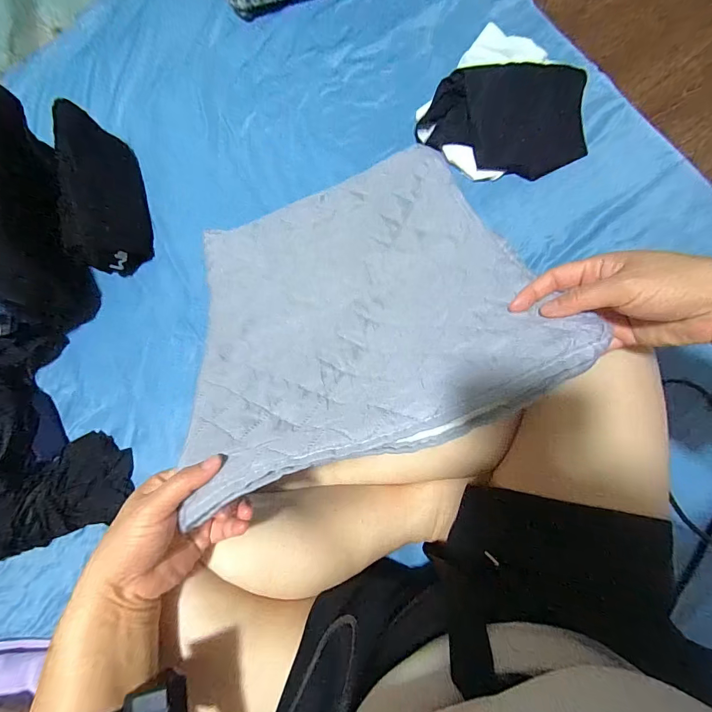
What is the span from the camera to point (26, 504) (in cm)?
51.8

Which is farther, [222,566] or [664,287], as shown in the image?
[222,566]

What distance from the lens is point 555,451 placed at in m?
0.355

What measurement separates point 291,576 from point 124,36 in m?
0.832

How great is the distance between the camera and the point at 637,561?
0.358 m

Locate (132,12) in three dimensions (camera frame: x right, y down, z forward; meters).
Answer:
(-0.365, -0.562, 0.605)

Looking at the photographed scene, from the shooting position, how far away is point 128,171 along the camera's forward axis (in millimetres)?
558

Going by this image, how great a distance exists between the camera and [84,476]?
52.9cm

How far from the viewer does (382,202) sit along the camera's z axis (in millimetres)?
491

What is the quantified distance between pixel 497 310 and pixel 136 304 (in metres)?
0.529

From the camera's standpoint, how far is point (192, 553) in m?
0.317

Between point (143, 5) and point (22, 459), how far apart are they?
2.416 feet

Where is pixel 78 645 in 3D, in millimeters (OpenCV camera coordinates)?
(-187, 196, 250)

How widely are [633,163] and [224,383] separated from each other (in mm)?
587

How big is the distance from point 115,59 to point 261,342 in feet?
1.882

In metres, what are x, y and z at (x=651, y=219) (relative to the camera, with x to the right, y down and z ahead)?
(0.390, -0.180, 0.488)

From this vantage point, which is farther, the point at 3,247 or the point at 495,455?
the point at 3,247

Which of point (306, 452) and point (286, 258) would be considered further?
point (286, 258)

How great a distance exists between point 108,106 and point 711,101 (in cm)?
133.4

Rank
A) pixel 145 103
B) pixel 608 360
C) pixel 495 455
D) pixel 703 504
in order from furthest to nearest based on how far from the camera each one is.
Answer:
pixel 145 103, pixel 703 504, pixel 495 455, pixel 608 360

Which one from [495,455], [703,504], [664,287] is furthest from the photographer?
[703,504]

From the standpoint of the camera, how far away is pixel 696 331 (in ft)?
0.849

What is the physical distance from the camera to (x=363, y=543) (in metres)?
0.406
